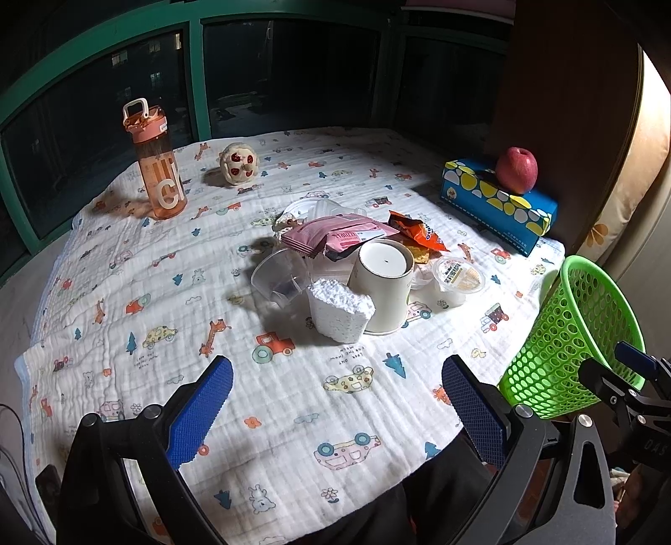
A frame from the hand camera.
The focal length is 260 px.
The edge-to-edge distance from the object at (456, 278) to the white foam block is 104 mm.
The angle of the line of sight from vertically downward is 44°.
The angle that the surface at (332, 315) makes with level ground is 90°.
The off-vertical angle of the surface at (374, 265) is 78°.
